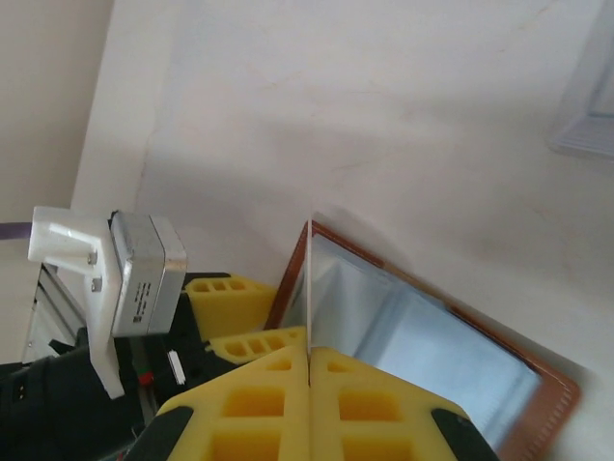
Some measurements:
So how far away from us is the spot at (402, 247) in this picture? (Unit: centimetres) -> 20.5 centimetres or so.
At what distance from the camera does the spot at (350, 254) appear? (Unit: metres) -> Roughly 0.225 metres.
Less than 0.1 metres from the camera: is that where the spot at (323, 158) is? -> no
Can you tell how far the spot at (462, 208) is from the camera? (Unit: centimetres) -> The camera is 18.5 centimetres from the spot at (462, 208).
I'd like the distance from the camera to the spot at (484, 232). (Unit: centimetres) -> 17.8 centimetres from the camera.
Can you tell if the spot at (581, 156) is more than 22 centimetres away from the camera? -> no
